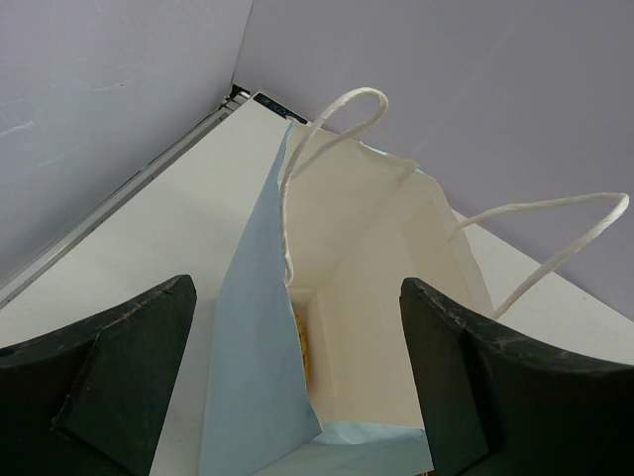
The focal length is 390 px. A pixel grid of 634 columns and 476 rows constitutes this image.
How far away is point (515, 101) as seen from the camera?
61.9cm

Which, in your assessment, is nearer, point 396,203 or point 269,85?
point 396,203

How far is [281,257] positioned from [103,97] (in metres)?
0.341

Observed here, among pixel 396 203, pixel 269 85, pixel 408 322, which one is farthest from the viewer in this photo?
pixel 269 85

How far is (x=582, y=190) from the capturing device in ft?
2.218

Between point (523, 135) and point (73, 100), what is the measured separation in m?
0.652

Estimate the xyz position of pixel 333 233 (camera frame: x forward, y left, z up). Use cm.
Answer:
(38.7, -2.4, 0.8)

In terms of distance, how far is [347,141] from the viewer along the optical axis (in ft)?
0.999

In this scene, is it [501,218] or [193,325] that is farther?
[501,218]

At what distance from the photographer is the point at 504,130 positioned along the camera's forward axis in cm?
65.4

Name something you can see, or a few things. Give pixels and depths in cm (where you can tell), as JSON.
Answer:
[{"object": "yellow pastry", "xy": [303, 342]}, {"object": "bag", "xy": [376, 258], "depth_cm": 35.8}]

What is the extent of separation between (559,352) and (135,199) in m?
0.501

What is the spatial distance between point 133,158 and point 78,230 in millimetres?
135

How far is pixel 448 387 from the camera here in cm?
10.0

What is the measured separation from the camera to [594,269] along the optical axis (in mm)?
770

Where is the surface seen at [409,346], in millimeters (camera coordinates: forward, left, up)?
(138, -35, -37)

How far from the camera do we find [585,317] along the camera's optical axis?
746 mm

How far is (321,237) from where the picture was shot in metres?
0.389
